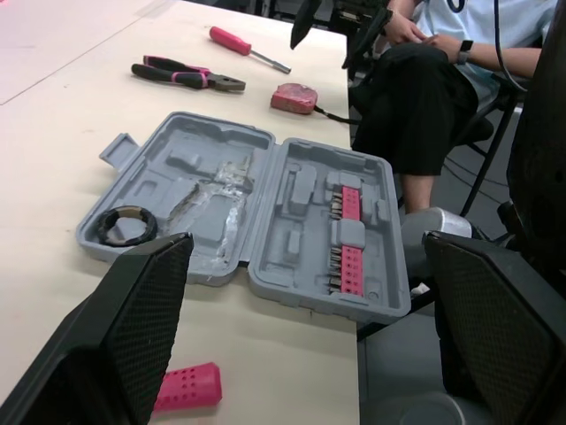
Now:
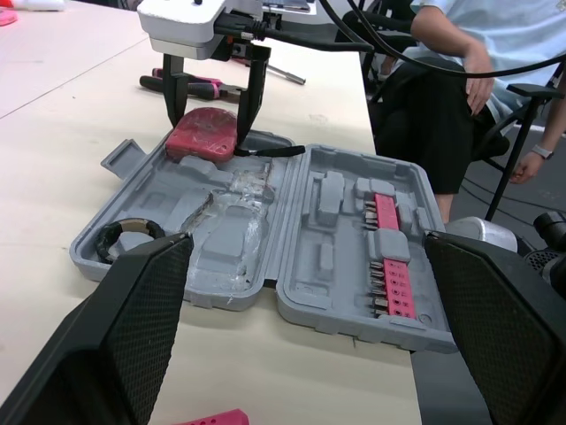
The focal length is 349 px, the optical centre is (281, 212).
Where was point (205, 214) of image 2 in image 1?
[191, 203]
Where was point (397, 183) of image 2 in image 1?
[365, 176]
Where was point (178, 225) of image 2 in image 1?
[167, 212]
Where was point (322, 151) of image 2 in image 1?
[299, 145]
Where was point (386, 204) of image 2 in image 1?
[352, 197]
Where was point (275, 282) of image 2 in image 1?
[247, 263]
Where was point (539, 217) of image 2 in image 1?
[502, 205]
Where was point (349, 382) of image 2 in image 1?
[305, 344]
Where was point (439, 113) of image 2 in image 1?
[424, 100]
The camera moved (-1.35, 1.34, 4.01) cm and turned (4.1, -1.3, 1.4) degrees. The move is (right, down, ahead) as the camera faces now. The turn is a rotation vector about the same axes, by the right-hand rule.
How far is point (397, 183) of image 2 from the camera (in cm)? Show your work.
Match in image 1: (365, 176)
Lens distortion: small
With the camera's turn undone = (365, 176) rotated by (-4.1, 1.3, -1.4) degrees = (372, 199)
Shift in x = 372 - 397 = -25 px
Pixels from centre = 372 - 281 = 91 px
Depth = (focal length * move right - pixels from centre * move ahead) / shift = (349 * (-1.35) - 91 * 4.01) / (-25) = (-471.15 - 364.91) / (-25) = -836.06 / (-25) = 33.4 cm
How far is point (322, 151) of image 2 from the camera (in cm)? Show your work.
Match in image 1: (299, 145)
Lens distortion: small
With the camera's turn undone = (299, 145) rotated by (-4.1, 1.3, -1.4) degrees = (305, 170)
Shift in y = 170 - 151 = 19 px
Pixels from centre = 170 - 212 = -42 px
Depth = (focal length * move down - pixels from centre * move ahead) / shift = (349 * 1.34 - (-42) * 4.01) / 19 = (467.66 - (-168.42)) / 19 = 636.08 / 19 = 33.5 cm
